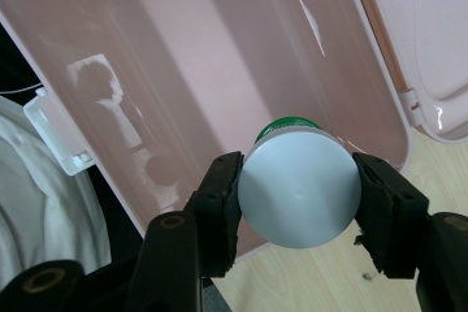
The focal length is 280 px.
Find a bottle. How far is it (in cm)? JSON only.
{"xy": [298, 189], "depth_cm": 8.3}
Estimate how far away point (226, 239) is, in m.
0.07
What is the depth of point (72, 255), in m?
0.29
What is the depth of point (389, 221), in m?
0.07
